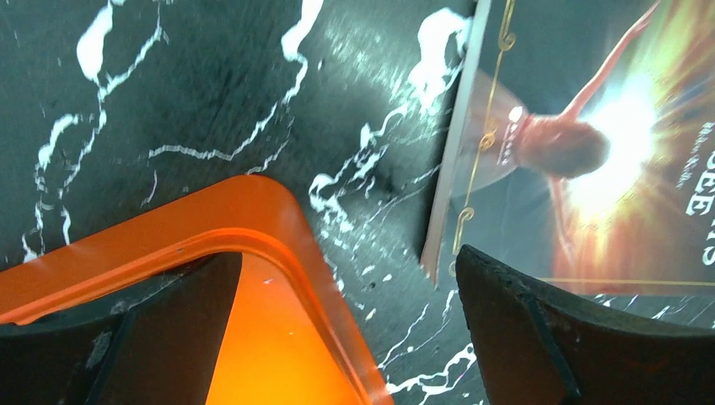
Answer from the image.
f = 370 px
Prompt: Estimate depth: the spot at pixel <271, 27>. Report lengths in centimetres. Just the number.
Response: 13.6

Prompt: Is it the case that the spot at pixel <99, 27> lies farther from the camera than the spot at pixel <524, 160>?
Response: no

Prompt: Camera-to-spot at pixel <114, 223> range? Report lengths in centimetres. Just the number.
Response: 15.5

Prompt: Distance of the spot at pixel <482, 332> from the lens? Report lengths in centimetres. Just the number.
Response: 11.8

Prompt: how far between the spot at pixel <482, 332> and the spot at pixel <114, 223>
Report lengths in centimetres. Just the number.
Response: 15.3

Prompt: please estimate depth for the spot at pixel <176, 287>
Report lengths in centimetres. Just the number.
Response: 9.6

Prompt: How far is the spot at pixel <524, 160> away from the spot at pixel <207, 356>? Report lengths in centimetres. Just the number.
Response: 14.7

